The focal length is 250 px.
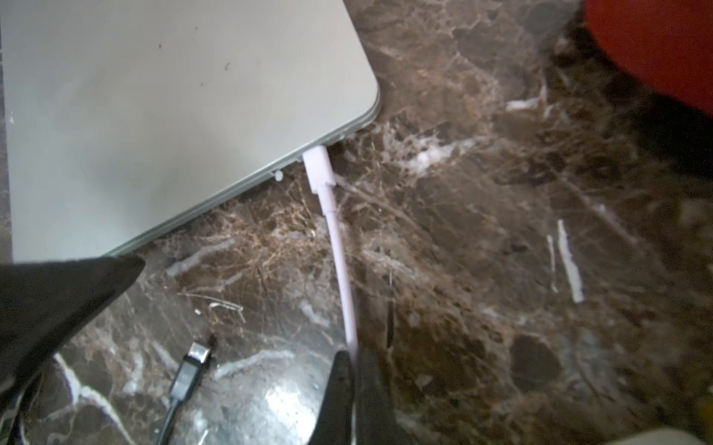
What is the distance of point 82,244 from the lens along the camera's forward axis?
12.4 centimetres

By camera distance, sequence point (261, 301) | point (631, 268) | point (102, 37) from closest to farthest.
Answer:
point (631, 268) < point (261, 301) < point (102, 37)

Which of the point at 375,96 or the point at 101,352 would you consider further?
the point at 101,352

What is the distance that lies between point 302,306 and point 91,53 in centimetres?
17.4

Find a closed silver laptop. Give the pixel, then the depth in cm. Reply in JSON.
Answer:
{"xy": [173, 116], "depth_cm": 11.8}

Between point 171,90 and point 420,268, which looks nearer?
point 420,268

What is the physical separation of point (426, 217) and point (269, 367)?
8.9 centimetres

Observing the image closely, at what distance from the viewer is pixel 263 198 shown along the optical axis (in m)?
0.12

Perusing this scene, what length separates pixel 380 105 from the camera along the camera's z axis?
0.347 ft

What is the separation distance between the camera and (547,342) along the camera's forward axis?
84 mm

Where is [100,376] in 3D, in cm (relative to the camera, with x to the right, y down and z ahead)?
(-13.2, 7.5, 12.9)

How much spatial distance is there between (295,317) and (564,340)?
98 millimetres

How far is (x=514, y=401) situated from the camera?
8.4 cm

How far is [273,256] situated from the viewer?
0.11m

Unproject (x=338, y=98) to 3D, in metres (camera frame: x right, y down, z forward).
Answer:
(-0.007, -0.045, 0.099)

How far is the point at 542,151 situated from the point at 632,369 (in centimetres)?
7.0

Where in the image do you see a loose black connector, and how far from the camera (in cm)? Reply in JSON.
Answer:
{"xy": [197, 353], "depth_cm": 11.3}

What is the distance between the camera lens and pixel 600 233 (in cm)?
8.4

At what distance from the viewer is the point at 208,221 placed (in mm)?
123
